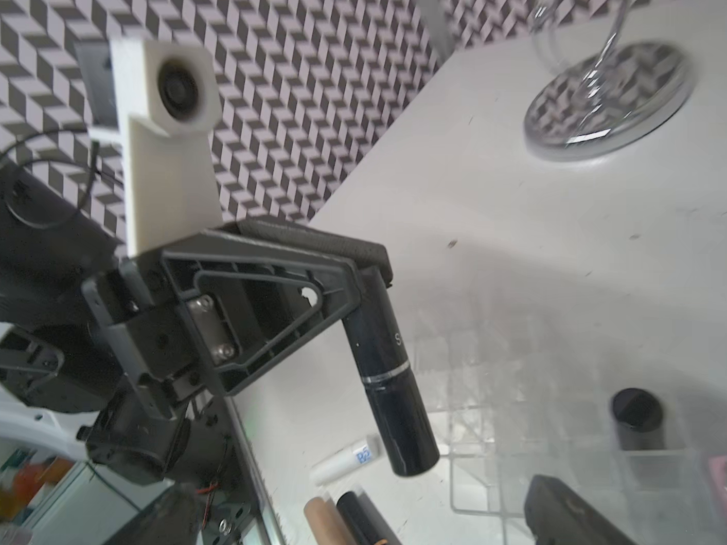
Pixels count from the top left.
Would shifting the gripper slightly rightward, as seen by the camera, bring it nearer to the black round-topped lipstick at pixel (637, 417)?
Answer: Yes
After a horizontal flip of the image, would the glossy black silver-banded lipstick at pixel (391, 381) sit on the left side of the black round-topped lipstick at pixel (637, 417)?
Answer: No
